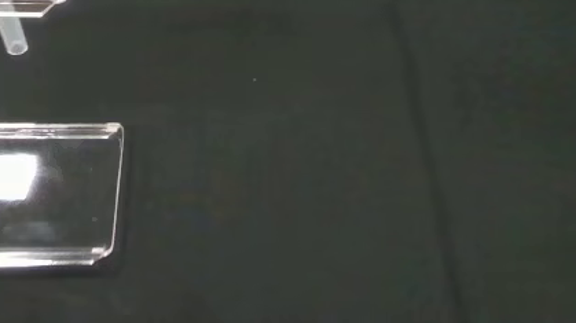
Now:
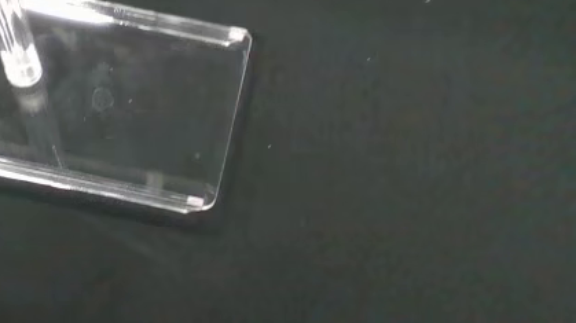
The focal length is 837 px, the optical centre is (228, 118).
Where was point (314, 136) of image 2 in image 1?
[183, 190]
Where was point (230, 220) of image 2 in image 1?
[127, 261]
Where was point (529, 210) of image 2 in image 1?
[353, 210]
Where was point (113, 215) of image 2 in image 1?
[35, 275]
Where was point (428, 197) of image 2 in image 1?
[276, 215]
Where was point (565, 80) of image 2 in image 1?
[365, 116]
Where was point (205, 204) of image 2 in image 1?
[105, 251]
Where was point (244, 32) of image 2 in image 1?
[117, 125]
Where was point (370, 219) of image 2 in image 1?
[235, 239]
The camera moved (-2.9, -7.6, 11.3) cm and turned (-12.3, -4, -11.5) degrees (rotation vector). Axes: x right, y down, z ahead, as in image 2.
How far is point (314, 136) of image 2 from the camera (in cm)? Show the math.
Same point in image 1: (183, 190)
Lens distortion: small
With the camera's turn undone = (183, 190) rotated by (12.3, 4, 11.5) degrees = (246, 6)
Parallax in y = 6 - 136 = -130 px
Pixels from centre = 6 - 118 = -112 px
Depth = (focal length × move down - pixels from centre × move ahead) / parallax = (837 × (-7.6) - (-112) × 11.3) / (-130) = (-6361.2 - (-1265.6)) / (-130) = -5095.6 / (-130) = 39.2 cm
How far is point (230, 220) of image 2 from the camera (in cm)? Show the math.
Same point in image 1: (127, 261)
Lens distortion: small
With the camera's turn undone = (127, 261) rotated by (12.3, 4, 11.5) degrees = (178, 64)
Parallax in y = 64 - 220 = -156 px
Pixels from centre = 64 - 118 = -54 px
Depth = (focal length × move down - pixels from centre × move ahead) / parallax = (837 × (-7.6) - (-54) × 11.3) / (-156) = (-6361.2 - (-610.2)) / (-156) = -5751 / (-156) = 36.9 cm
